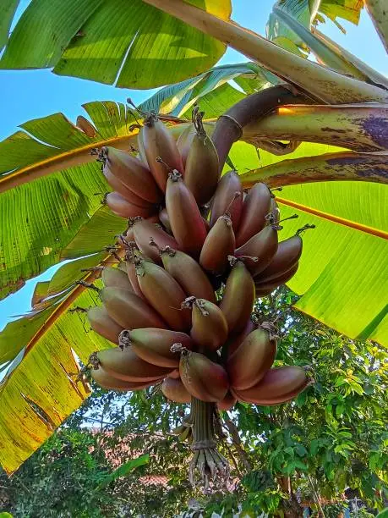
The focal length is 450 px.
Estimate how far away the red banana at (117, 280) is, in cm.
93.2
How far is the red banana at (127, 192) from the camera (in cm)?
98.0
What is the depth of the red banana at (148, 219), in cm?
93.3
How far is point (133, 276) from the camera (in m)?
0.817
